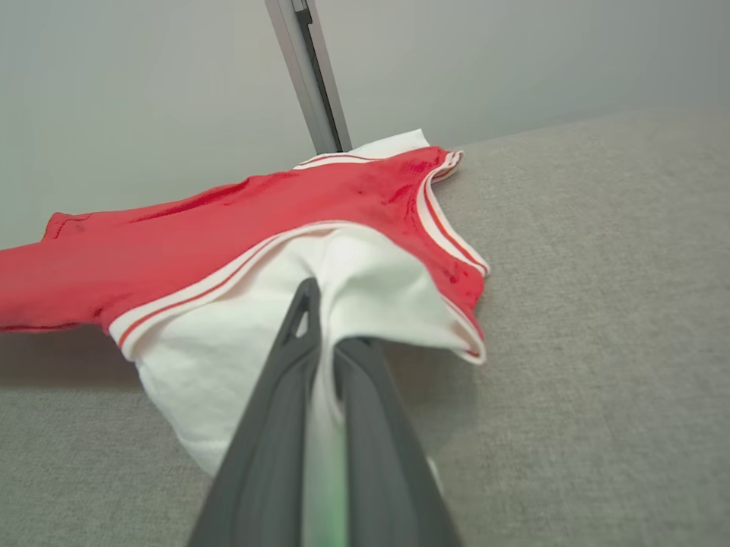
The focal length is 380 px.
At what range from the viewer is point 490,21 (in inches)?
20.01

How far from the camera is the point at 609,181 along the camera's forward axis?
0.253m

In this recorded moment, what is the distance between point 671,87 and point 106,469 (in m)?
0.775

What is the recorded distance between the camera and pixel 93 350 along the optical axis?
0.746 ft

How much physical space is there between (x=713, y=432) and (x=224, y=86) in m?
0.665

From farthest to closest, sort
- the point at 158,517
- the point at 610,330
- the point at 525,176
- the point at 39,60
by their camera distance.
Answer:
the point at 39,60
the point at 525,176
the point at 610,330
the point at 158,517

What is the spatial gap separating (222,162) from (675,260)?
0.660 m

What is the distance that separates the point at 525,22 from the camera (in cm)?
50.8

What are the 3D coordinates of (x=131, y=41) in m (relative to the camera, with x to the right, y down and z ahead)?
(-0.363, -0.363, 0.531)

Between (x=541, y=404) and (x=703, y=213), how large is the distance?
155 mm

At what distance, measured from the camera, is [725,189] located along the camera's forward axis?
22.4cm

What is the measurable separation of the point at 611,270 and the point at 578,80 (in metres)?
0.491

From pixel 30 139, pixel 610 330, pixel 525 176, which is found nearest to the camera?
pixel 610 330

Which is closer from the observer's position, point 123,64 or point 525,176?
point 525,176

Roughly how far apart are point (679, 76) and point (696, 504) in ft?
2.114

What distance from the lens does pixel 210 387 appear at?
0.372 feet

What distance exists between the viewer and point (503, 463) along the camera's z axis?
0.459ft

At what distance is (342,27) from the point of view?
51.8 cm

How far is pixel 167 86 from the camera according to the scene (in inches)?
22.62

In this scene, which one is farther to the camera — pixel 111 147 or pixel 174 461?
pixel 111 147

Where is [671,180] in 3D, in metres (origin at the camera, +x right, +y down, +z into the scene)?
(0.190, -0.058, 0.240)

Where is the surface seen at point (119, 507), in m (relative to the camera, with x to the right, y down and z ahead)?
(-0.109, 0.105, 0.153)

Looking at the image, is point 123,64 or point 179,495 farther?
point 123,64
